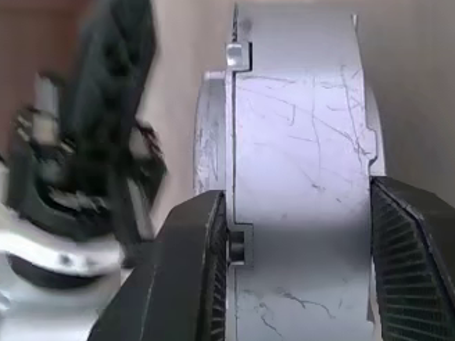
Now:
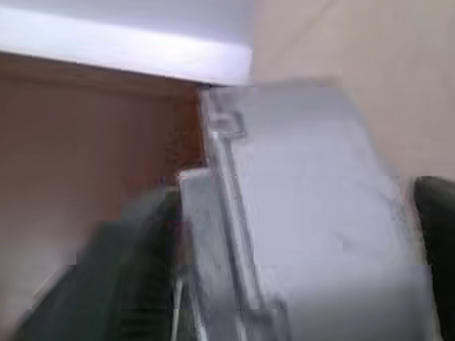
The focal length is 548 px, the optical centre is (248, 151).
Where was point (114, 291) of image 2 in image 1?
on the gripper
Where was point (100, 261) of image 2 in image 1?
on the gripper
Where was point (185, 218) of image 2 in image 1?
on the gripper
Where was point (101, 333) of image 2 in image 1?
on the gripper
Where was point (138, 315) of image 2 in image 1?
on the gripper
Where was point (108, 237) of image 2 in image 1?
on the gripper
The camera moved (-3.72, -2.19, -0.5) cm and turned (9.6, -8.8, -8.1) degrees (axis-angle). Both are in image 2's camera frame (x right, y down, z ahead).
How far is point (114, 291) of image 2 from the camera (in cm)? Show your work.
Same point in image 1: it moves with the camera, so can't triangulate
Estimated depth ≈ 6.9 cm
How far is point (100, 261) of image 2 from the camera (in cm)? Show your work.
Same point in image 1: it moves with the camera, so can't triangulate
Estimated depth ≈ 7.4 cm
